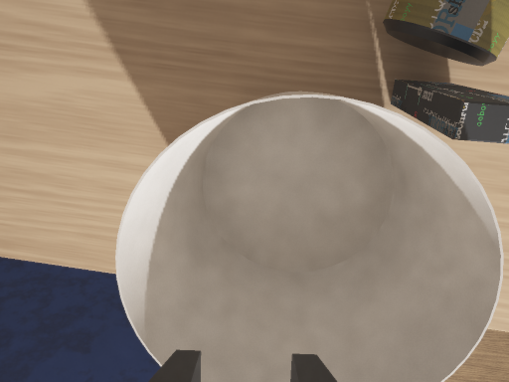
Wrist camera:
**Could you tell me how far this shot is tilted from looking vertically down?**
Around 21°.

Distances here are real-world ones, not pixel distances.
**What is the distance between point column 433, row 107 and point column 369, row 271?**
Around 13.6 cm.

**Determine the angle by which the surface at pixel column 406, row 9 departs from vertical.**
Around 31°.

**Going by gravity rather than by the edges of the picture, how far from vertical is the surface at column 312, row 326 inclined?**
Around 6°.

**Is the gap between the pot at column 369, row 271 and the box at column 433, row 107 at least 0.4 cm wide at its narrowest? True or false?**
True.

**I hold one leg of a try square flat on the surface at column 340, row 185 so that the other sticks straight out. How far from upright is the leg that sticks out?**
Around 0°.

